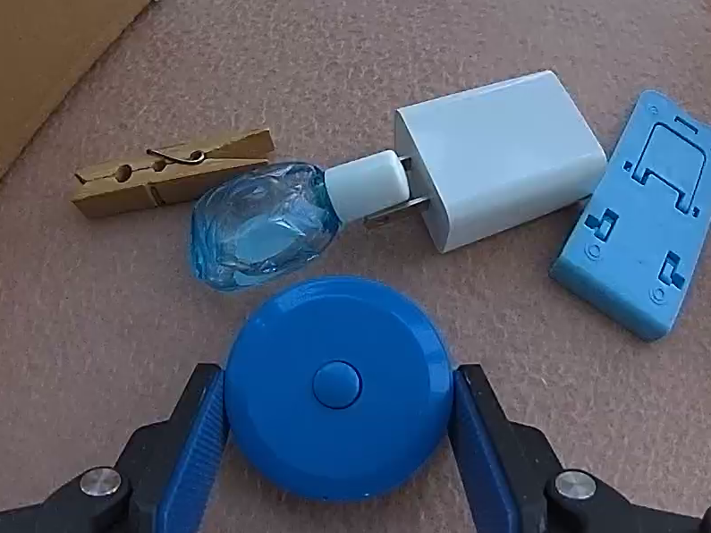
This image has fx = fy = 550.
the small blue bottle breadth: 2.5 centimeters
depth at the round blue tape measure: 11.0 centimeters
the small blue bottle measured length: 5.6 centimeters
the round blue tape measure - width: 4.7 centimeters
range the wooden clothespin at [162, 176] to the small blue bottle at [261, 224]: 3.6 centimeters
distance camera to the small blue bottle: 12.8 centimeters
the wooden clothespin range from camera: 14.4 centimeters
